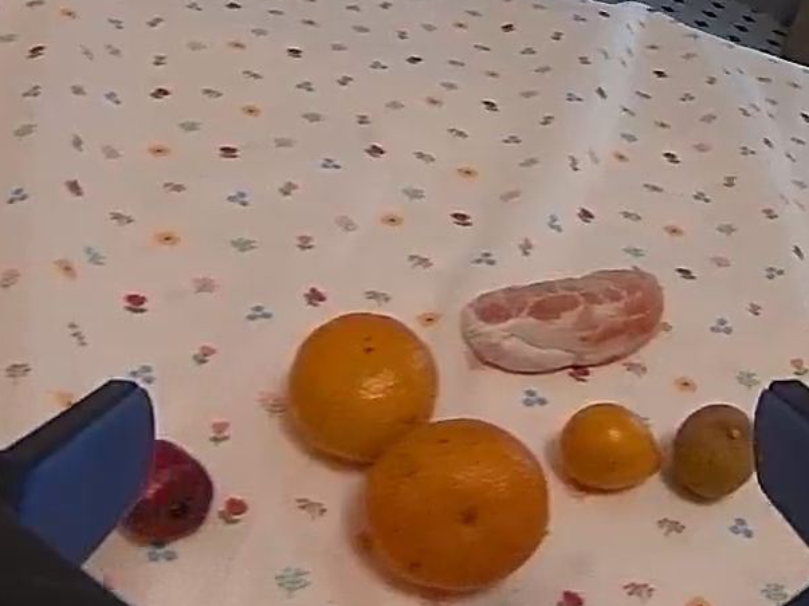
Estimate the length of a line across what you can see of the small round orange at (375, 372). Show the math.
True size ≈ 3.9 cm
Endpoints: (297, 427), (421, 340)
Size in pixels = √((421 - 297)² + (427 - 340)²) = 151 px
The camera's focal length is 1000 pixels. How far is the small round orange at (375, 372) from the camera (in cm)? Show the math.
Depth = focal length × true size / size in pixels = 1000 × 3.9 / 151 = 25.8 cm
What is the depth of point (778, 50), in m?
2.563
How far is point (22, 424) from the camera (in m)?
0.226
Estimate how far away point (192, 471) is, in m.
0.221
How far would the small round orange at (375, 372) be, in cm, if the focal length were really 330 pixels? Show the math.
Depth = focal length × true size / size in pixels = 330 × 3.9 / 151 = 8.5 cm
